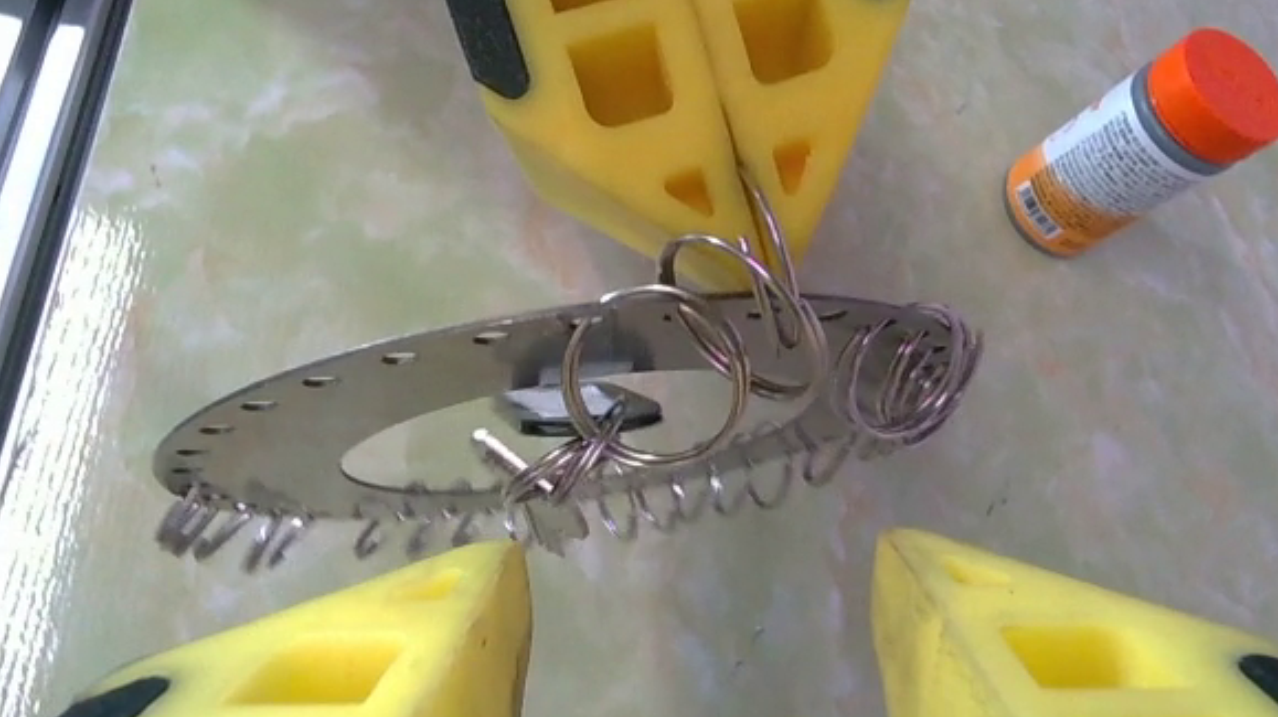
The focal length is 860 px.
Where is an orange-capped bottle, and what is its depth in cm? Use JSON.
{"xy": [1201, 106], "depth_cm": 31.2}
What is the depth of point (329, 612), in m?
0.07
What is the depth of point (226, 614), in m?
0.24
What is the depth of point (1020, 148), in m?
0.43
